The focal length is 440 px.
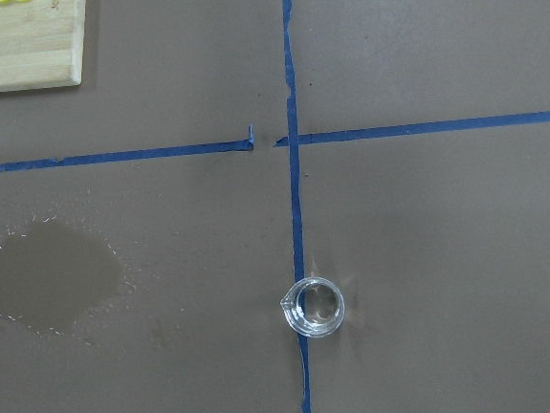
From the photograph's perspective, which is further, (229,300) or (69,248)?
(69,248)

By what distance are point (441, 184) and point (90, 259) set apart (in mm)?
368

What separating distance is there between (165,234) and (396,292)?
0.24 m

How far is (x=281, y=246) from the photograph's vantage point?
1.443 feet

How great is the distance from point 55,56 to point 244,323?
1.173 feet

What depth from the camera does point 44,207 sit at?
493 millimetres

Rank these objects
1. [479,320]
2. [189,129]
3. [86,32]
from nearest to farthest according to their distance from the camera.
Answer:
1. [479,320]
2. [189,129]
3. [86,32]

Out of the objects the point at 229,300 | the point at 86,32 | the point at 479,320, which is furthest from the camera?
the point at 86,32

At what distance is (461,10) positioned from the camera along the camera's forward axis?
43.4 centimetres

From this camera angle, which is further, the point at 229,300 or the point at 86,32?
the point at 86,32

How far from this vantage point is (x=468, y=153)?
16.41 inches

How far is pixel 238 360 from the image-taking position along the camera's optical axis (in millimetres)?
434

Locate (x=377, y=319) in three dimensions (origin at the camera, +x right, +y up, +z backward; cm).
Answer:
(9.6, -10.7, -41.5)

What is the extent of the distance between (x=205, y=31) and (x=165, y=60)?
0.177 feet

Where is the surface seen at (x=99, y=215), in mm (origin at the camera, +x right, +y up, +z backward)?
(-188, -10, -480)

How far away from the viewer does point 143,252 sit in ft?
1.53

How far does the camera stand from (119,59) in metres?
0.50

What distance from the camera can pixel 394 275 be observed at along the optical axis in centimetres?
41.7

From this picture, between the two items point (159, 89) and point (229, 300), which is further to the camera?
point (159, 89)

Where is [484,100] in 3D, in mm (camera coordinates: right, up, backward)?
(202, 102, -420)

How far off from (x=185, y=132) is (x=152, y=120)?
0.04m

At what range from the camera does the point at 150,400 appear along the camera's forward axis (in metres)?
0.45

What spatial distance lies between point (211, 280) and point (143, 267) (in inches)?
2.94
